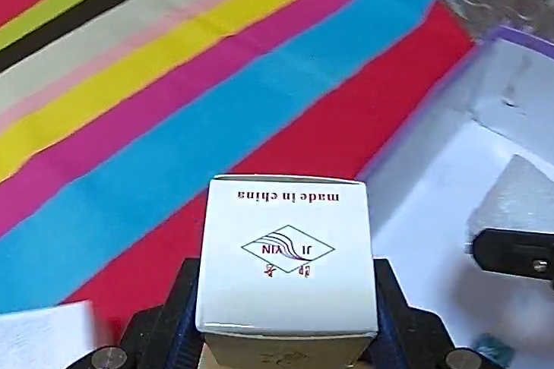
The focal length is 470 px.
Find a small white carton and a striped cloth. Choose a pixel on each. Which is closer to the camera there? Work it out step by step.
Small white carton: at (284, 272), depth: about 10.5 cm
Striped cloth: at (1, 90), depth: about 34.0 cm
Depths: 10.5 < 34.0
Closer: small white carton
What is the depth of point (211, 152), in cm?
28.9
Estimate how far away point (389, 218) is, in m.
0.373
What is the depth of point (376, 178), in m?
0.281
